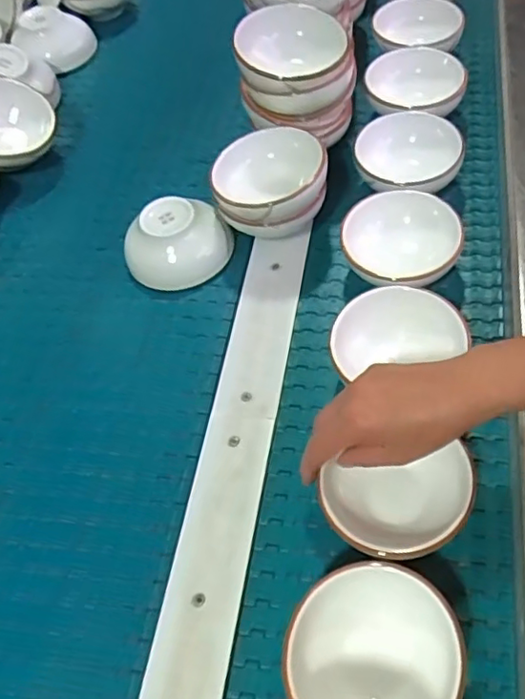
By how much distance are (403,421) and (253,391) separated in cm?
17.5

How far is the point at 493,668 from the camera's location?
14.94 inches

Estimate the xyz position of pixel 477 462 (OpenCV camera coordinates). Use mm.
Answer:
(170, 89, 454)

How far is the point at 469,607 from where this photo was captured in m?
0.40

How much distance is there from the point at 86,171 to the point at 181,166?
11.3 centimetres

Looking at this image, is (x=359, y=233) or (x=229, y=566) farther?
(x=359, y=233)

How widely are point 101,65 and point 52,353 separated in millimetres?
447

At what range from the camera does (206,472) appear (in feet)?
1.61

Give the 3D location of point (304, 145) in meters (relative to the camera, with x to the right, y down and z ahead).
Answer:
(0.043, -0.197, 0.585)

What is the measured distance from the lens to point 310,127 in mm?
615

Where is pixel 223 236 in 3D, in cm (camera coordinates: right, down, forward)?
(-3.4, -10.9, 59.6)

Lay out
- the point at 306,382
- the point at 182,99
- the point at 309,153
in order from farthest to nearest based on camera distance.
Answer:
the point at 182,99 > the point at 309,153 > the point at 306,382

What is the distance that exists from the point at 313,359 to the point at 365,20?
52.1 centimetres

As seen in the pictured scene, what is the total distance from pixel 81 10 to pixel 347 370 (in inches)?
26.45

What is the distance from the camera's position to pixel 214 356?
55.9 centimetres

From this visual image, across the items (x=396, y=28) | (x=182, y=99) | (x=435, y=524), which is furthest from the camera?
(x=182, y=99)

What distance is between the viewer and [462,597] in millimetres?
405

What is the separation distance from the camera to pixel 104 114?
2.549 ft

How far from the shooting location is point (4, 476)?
53.3 centimetres

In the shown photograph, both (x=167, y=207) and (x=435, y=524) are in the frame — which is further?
(x=167, y=207)

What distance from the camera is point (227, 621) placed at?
1.420 feet

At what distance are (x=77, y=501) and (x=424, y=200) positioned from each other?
39.9cm

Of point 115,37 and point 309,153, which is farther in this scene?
point 115,37
